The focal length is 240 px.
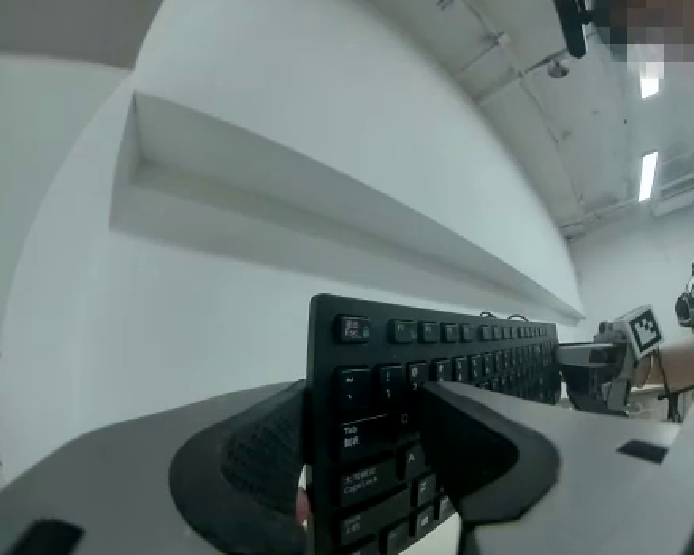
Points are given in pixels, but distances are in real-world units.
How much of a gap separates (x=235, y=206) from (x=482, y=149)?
1296 millimetres

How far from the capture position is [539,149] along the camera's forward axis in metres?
1.775

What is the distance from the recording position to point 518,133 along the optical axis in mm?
1673

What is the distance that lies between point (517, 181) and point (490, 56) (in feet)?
3.188

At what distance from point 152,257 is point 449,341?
1.458ft

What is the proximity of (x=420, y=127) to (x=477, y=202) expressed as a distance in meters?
0.348

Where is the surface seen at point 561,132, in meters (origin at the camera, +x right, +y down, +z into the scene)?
(2.040, -1.383, 1.538)

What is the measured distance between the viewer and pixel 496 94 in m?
1.388

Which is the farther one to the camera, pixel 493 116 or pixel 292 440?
pixel 493 116

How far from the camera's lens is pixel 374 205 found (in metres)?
0.509

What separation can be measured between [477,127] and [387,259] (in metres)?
1.282

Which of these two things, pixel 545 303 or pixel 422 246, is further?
pixel 545 303

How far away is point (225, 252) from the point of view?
41.9 cm

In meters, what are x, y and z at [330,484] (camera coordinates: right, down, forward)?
(-0.009, 0.092, 0.088)

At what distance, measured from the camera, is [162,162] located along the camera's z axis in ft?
1.208

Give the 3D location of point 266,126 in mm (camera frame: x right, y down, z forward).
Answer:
(-134, -243, 339)

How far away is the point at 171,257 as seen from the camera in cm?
36.3

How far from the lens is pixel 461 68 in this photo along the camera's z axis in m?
1.269

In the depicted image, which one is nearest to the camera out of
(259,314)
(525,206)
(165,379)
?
(165,379)

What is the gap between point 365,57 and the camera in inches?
24.18

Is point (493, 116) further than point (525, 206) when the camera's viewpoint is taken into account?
Yes

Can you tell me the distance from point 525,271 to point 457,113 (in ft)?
2.965

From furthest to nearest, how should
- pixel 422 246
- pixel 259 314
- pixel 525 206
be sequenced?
pixel 525 206
pixel 422 246
pixel 259 314
